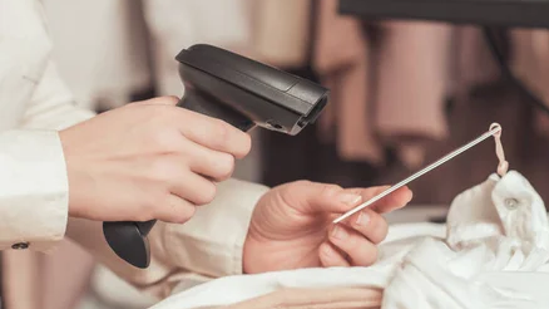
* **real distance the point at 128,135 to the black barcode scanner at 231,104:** 0.068 m.
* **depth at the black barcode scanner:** 0.860 m.
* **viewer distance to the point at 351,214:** 0.907 m.
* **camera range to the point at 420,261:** 0.782 m.
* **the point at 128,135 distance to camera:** 0.840 m.
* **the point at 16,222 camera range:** 0.849 m.
